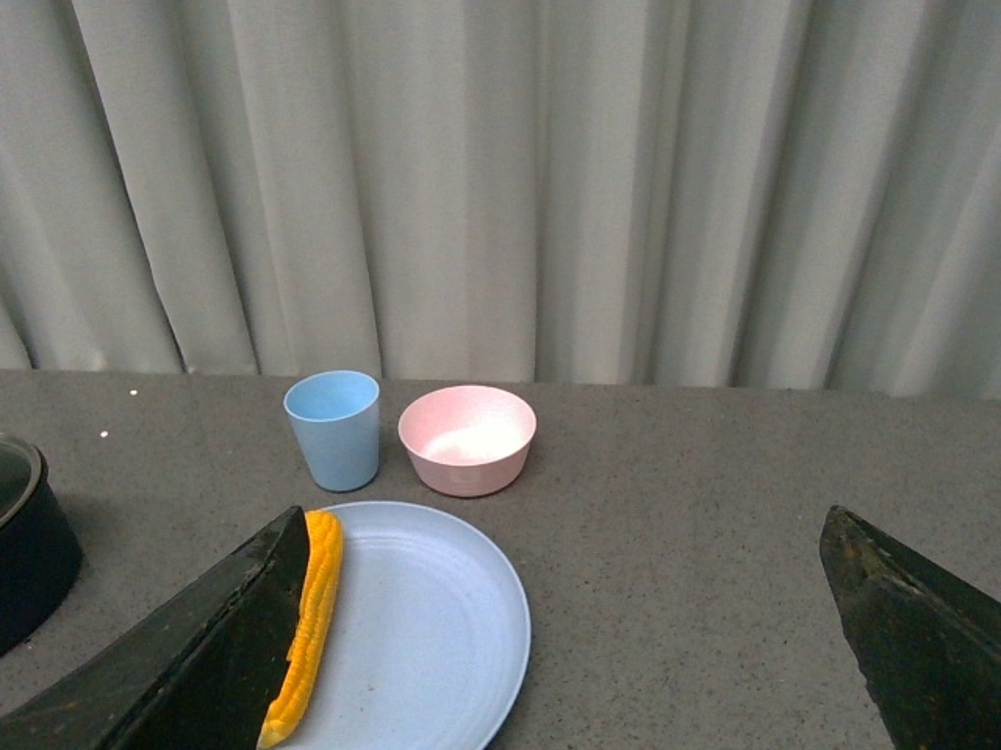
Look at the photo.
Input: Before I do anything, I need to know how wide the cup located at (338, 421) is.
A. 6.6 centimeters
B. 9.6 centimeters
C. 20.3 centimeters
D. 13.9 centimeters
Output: A
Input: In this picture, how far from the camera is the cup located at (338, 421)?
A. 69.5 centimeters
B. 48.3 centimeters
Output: B
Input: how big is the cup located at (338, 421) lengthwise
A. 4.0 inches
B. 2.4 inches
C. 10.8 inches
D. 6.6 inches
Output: A
